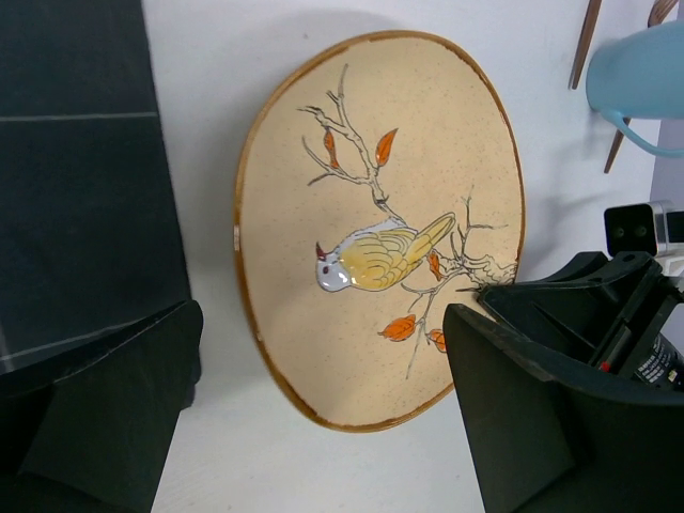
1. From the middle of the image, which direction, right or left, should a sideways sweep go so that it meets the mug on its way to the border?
right
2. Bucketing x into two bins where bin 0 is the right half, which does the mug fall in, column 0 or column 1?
column 0
